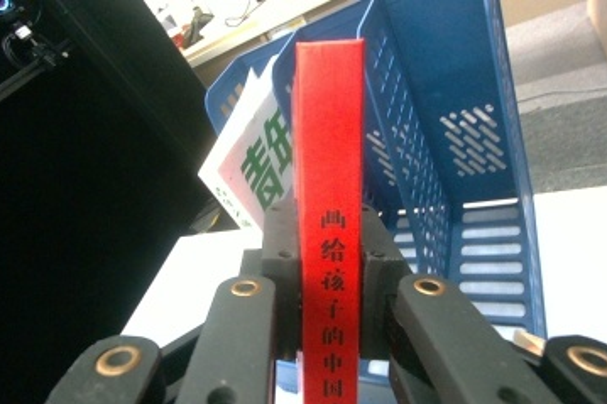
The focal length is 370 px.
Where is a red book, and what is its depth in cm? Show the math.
Position in the image: (327, 105)
Endpoints: (300, 223), (359, 223)
Size in the image = 359 - 300 = 59 px
Actual size ≈ 1.2 cm
Depth = focal length * actual size / size in the image = 370 * 1.2 / 59 = 7.5 cm
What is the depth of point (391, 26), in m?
0.325
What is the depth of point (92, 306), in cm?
141.5
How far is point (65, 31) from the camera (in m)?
1.344
